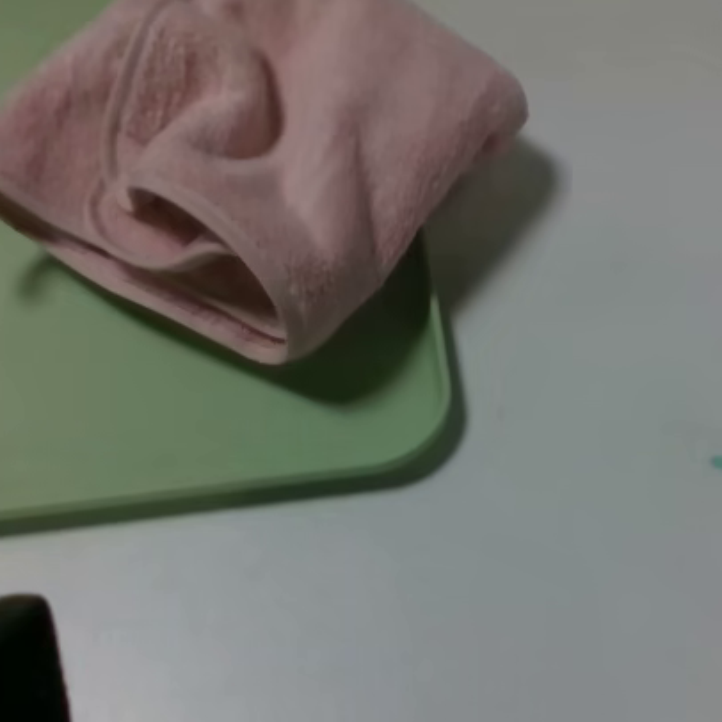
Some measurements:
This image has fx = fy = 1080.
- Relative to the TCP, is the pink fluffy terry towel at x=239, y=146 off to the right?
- no
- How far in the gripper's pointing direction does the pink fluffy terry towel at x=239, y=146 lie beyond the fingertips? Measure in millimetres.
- 301 mm
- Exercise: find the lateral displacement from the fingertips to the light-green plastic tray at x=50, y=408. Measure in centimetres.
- 16.3 cm left
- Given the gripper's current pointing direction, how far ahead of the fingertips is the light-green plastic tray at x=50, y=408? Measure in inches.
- 11.1 in
